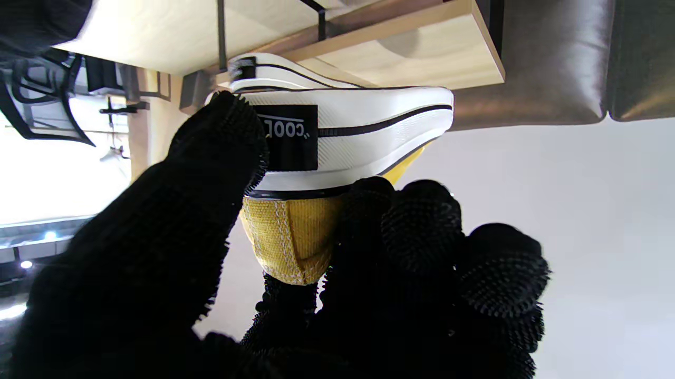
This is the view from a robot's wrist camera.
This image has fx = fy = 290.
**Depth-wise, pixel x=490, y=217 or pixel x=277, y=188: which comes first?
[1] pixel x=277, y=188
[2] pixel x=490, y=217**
1

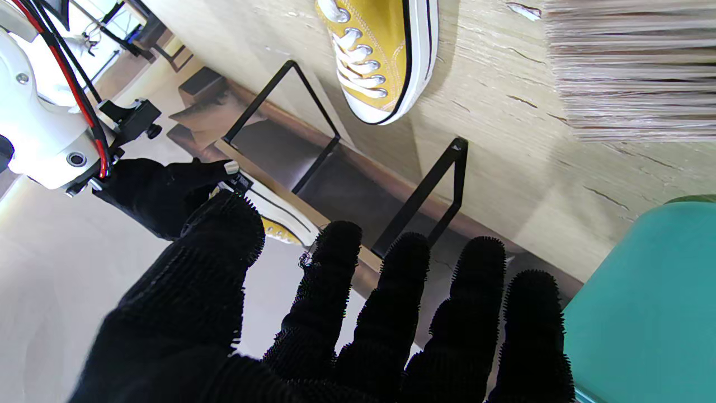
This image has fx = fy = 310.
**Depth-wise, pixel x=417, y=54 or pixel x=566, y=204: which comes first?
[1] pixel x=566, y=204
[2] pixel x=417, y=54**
2

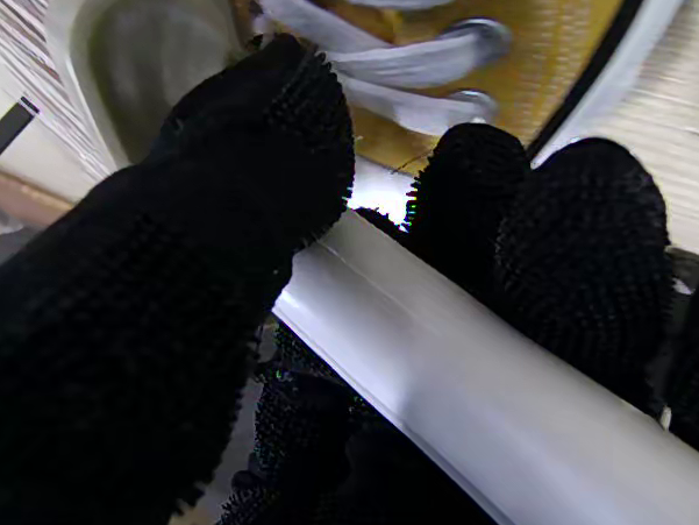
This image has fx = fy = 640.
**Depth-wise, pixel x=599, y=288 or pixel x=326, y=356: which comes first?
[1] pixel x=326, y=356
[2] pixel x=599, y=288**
2

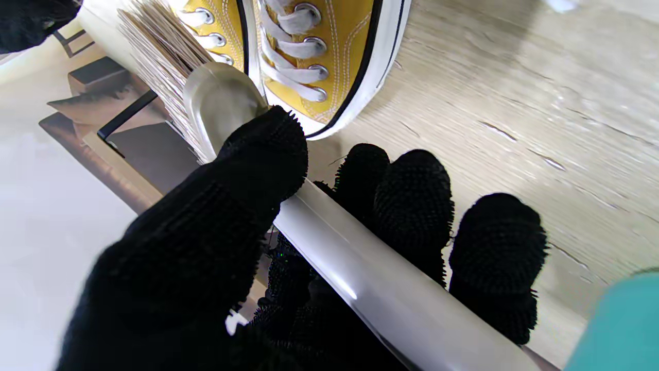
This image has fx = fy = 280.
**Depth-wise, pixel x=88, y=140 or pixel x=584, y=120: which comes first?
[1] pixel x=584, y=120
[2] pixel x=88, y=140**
1

